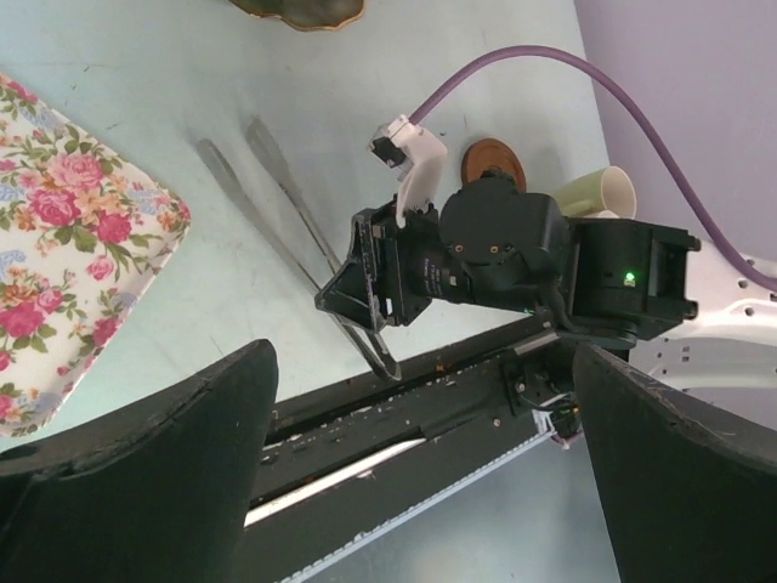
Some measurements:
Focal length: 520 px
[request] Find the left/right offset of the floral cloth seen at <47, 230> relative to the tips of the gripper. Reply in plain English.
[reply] The horizontal offset in the image from the tool tip to the floral cloth seen at <47, 230> is 28.1 cm left.
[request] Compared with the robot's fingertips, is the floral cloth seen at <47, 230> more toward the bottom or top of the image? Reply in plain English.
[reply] The floral cloth seen at <47, 230> is closer to the top edge than the robot's fingertips.
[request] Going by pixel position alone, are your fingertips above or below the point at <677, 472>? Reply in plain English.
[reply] In the picture, the fingertips are above the point at <677, 472>.
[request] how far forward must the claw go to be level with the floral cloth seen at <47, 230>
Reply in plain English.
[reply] The fingertips would come level with the floral cloth seen at <47, 230> after a forward move of 20.1 cm.
